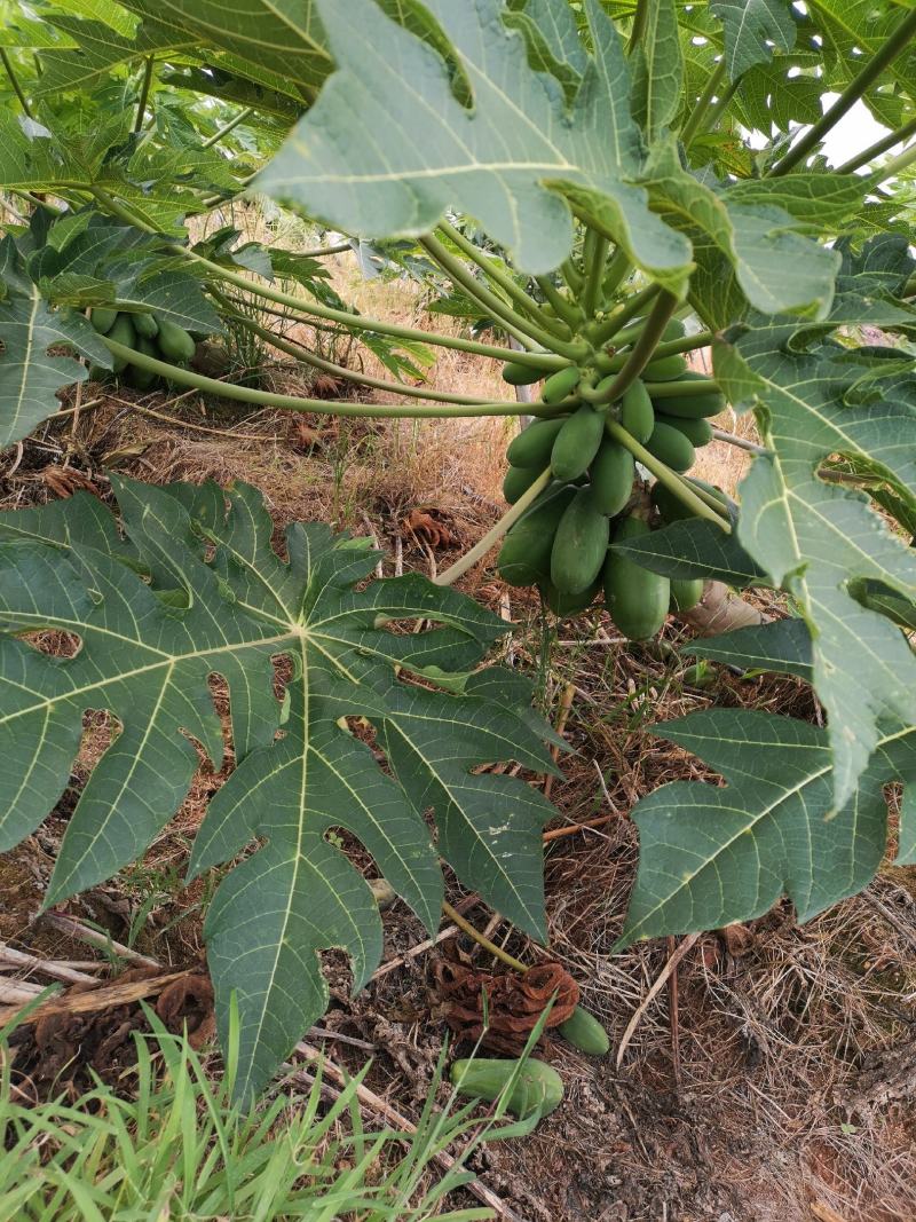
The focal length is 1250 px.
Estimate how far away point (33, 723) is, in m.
1.369
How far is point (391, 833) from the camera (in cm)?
152.4
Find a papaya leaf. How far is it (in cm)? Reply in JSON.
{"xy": [760, 648], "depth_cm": 157.6}
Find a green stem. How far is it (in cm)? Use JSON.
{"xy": [337, 314], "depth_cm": 199.3}
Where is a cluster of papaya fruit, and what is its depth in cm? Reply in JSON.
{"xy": [603, 487], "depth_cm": 173.3}
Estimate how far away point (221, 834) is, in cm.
145.5
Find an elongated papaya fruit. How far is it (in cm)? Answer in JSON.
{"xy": [634, 588], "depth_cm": 175.2}
